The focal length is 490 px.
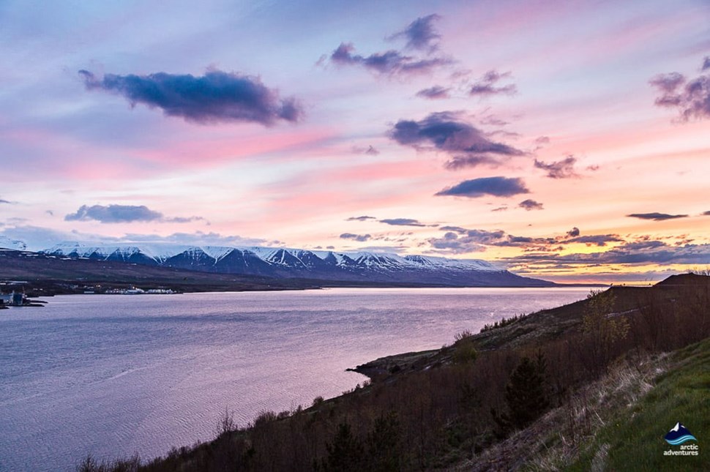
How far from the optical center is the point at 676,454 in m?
7.75

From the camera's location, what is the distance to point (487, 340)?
6041 cm

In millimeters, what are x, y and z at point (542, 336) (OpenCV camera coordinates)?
(19720, 10651, 51844)

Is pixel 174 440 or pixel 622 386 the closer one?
pixel 622 386

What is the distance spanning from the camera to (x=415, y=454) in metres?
25.9

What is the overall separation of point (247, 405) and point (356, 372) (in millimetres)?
17592

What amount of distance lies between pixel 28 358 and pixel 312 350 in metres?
38.0

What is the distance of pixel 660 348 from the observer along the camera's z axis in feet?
92.7

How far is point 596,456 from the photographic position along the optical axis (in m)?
9.20

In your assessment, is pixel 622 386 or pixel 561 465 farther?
pixel 622 386

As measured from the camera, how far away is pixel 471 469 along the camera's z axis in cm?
1772

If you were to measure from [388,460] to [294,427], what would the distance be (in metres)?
13.5

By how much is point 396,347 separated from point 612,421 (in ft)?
227

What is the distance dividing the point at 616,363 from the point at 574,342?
42.5 feet

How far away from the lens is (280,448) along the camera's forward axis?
92.7 feet

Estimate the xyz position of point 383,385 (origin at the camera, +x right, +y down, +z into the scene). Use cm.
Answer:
(259, 1372, 4519)

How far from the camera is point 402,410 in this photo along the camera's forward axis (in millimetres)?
33688

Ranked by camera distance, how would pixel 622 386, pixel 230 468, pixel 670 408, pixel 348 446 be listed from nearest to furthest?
pixel 670 408 → pixel 622 386 → pixel 348 446 → pixel 230 468

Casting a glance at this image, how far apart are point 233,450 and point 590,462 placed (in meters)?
22.4

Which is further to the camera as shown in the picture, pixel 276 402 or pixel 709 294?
pixel 276 402

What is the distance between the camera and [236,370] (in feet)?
197

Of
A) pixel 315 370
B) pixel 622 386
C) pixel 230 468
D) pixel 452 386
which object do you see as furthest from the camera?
pixel 315 370

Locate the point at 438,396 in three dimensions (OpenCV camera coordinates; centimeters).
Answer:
(606, 1169, 3584)
